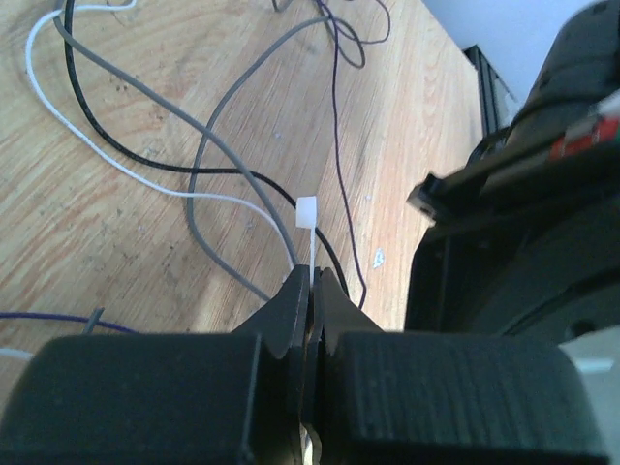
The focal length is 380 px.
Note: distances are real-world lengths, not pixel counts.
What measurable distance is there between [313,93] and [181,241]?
162 mm

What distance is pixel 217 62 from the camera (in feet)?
0.732

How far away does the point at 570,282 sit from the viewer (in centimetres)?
12.1

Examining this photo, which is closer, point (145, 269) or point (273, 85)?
point (145, 269)

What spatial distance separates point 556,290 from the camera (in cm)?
12.5

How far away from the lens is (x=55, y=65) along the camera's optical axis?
0.522ft

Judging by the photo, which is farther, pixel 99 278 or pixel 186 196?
pixel 186 196

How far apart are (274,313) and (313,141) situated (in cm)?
18.3

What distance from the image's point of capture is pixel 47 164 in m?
0.145

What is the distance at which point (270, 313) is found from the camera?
95mm

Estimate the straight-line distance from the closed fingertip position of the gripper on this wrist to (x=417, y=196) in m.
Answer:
0.072

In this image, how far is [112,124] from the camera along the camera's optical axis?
167mm

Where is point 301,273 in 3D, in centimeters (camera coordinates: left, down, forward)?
(0.3, 1.4, 13.2)

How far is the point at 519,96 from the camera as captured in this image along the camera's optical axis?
2.257 ft

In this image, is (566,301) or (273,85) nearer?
(566,301)

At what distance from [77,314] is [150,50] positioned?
13.7 centimetres

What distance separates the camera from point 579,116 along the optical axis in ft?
0.462

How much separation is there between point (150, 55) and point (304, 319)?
0.562 feet

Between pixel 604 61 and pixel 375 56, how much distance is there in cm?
24.2

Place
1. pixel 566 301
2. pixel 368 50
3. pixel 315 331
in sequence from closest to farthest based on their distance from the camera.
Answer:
pixel 315 331
pixel 566 301
pixel 368 50

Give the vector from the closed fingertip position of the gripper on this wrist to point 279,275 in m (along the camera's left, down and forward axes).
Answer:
(0.010, 0.004, 0.051)

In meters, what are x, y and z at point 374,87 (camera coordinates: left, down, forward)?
(-0.058, -0.133, 0.344)

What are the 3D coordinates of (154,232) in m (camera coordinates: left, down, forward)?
(0.068, -0.001, 0.164)

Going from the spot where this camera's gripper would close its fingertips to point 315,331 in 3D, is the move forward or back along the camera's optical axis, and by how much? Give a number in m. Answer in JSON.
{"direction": "back", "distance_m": 0.066}

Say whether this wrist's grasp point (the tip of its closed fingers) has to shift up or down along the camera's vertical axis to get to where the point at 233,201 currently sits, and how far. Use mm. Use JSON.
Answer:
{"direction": "up", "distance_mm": 35}

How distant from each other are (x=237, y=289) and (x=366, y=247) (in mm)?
106

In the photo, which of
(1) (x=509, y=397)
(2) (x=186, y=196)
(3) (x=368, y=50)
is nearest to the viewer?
(1) (x=509, y=397)
